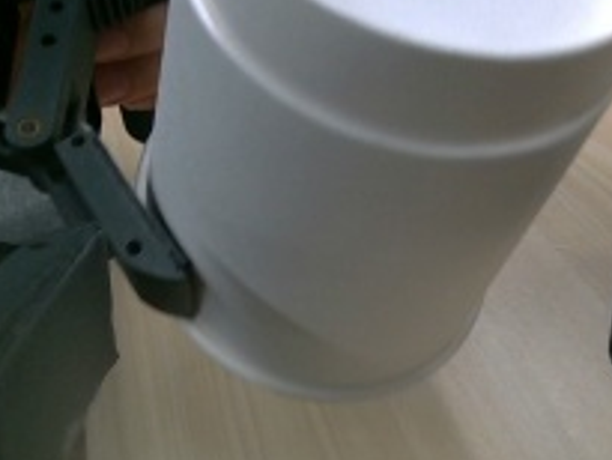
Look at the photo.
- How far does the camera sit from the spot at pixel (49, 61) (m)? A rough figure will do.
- Somewhere near 0.13 meters.
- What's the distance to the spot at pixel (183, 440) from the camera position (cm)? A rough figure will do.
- Roughly 23 centimeters from the viewpoint.
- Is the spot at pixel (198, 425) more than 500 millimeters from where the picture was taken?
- No.
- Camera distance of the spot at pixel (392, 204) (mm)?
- Maybe 71 millimeters.
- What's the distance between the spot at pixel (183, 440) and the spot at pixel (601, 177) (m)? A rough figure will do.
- That's roughly 0.19 meters.
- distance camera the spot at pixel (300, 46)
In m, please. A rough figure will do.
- It's about 0.06 meters away.
